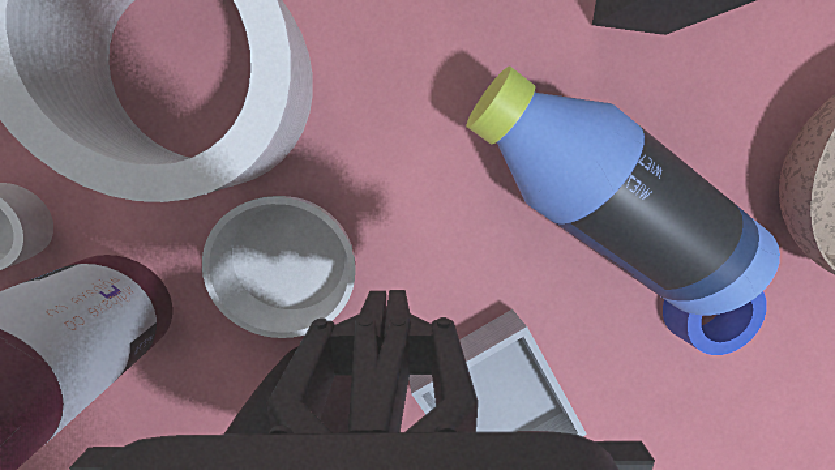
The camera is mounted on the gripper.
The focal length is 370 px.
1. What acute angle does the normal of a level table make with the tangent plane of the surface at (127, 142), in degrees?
roughly 0 degrees
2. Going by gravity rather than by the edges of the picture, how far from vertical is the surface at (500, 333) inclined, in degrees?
roughly 1 degree
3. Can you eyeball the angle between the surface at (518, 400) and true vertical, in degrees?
roughly 90 degrees
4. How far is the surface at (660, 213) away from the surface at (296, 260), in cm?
roughly 16.8 cm
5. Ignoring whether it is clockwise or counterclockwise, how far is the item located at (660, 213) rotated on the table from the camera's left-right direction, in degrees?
roughly 33 degrees
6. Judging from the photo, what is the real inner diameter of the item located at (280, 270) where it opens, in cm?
roughly 6.3 cm
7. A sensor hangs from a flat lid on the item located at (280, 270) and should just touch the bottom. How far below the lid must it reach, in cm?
roughly 1.8 cm
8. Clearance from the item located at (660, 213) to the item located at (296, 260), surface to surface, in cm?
roughly 7.3 cm
